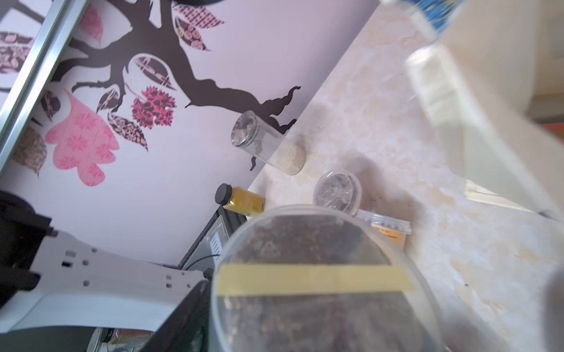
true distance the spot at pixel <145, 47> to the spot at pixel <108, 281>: 39.0 cm
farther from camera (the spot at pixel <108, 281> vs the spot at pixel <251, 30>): The spot at pixel <251, 30>
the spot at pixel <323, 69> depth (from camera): 61.0 cm
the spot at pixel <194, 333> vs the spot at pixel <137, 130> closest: The spot at pixel <194, 333>
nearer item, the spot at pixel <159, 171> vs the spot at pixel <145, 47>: The spot at pixel <145, 47>
